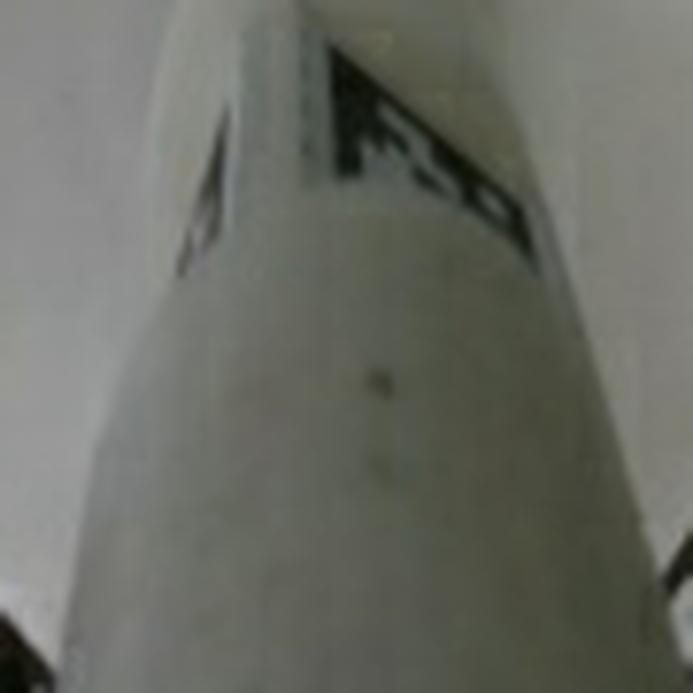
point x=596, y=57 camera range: 14.0cm
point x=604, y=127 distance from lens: 14.2cm
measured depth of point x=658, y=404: 15.2cm
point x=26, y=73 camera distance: 13.7cm
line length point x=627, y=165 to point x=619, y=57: 0.8cm
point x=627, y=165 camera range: 14.4cm
